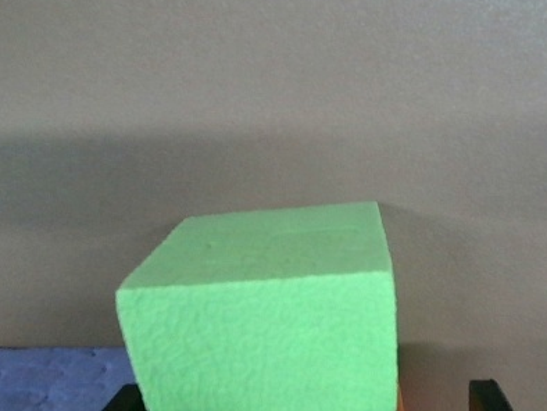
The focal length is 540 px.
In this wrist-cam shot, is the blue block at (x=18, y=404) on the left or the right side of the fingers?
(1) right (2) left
2
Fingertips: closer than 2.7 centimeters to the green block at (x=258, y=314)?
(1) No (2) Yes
1
